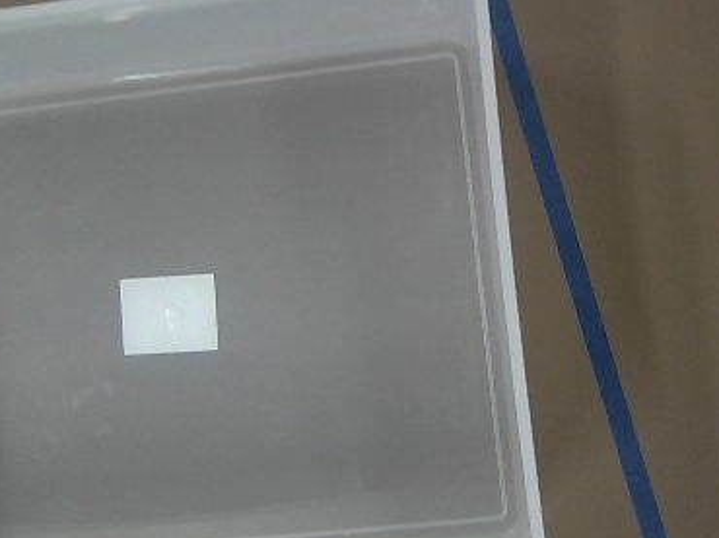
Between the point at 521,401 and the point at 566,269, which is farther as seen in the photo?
the point at 566,269

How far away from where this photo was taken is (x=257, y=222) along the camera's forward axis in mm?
416

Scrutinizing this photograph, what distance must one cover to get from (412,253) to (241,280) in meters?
0.079

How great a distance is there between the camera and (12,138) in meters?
0.434

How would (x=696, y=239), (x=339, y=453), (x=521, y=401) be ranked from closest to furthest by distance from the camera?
(x=521, y=401) < (x=696, y=239) < (x=339, y=453)

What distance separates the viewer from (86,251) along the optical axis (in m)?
0.430

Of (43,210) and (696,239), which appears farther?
(43,210)

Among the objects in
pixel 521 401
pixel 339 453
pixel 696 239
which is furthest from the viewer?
pixel 339 453

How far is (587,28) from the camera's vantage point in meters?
0.388

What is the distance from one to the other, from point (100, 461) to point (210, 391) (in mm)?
62

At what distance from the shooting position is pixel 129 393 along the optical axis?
430 millimetres

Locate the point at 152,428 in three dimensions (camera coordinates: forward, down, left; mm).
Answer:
(429, 73, 94)

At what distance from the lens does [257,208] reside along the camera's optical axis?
0.415 m

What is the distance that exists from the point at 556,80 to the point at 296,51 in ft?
0.382

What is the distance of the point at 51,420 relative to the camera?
43.7cm

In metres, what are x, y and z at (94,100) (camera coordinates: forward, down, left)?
(0.426, -0.078, 0.122)

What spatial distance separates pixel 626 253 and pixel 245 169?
6.89 inches

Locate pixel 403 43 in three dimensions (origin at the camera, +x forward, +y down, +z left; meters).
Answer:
(0.400, -0.101, -0.019)

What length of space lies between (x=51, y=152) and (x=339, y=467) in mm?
197

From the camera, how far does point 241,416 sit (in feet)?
1.383

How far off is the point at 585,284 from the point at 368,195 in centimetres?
10.5

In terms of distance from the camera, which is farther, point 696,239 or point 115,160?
point 115,160

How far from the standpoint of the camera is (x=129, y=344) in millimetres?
429
